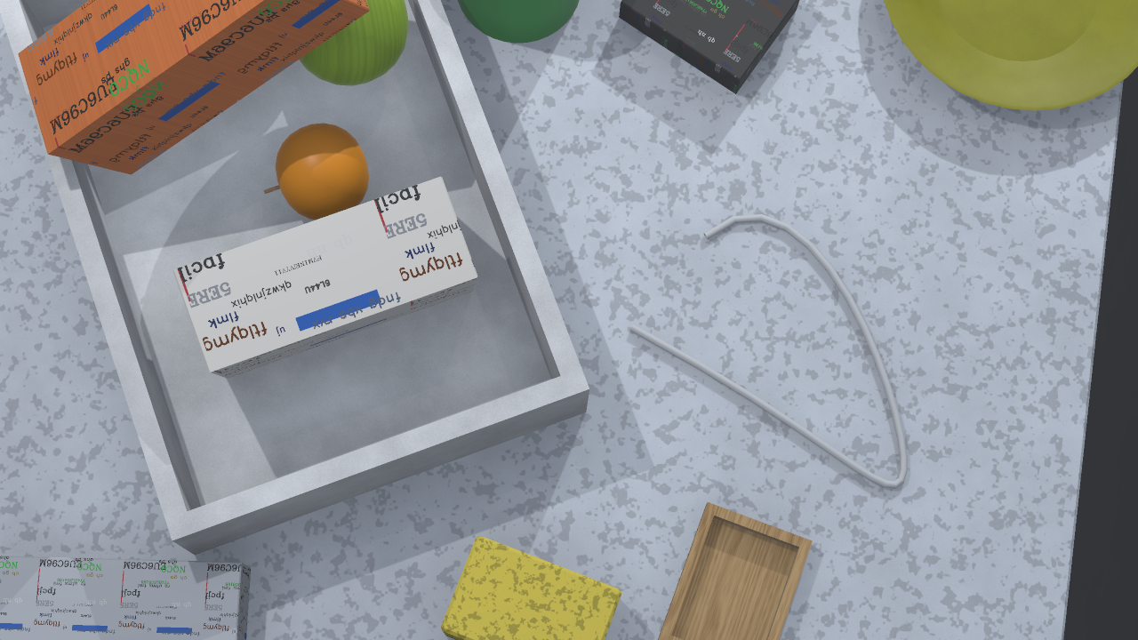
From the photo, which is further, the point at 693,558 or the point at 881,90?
the point at 881,90

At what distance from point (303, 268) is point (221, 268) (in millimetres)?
47

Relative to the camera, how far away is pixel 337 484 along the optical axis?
3.645 ft

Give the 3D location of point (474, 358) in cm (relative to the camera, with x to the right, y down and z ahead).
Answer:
(-6.0, 2.5, 119.3)

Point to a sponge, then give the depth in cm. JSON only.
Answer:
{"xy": [525, 599], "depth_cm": 112.1}

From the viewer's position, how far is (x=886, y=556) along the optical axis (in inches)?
46.13

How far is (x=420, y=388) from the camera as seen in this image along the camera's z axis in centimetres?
118.8

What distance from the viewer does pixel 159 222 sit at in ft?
3.971

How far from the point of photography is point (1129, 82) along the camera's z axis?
1.529 m

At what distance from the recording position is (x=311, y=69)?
1156mm

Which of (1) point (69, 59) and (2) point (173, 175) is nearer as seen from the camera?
(1) point (69, 59)

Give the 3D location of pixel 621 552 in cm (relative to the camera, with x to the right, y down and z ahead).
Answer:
(3.3, 14.5, 116.9)

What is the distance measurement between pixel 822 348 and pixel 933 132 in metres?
0.166

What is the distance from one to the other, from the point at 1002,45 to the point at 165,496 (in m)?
0.617

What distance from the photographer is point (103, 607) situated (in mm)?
1117

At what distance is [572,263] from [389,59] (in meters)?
0.177

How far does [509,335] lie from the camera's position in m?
1.197
